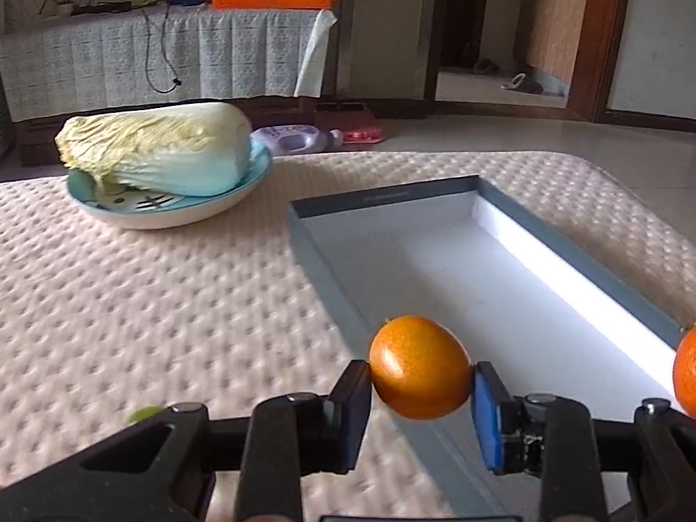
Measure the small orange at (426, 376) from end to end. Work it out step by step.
Real size: about 3.3 cm
Edge pixels: (379, 329), (457, 407)
Size in the image = sqrt((457 - 379)^2 + (407 - 329)^2) = 110 px
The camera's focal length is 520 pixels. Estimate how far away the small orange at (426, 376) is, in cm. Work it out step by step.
Distance = focal length * real size / size in the image = 520 * 3.3 / 110 = 15.6 cm
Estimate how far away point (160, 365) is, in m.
0.278
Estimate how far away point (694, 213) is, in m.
1.853
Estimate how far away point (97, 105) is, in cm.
149.1
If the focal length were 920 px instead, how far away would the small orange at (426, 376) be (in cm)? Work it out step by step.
Distance = focal length * real size / size in the image = 920 * 3.3 / 110 = 27.6 cm
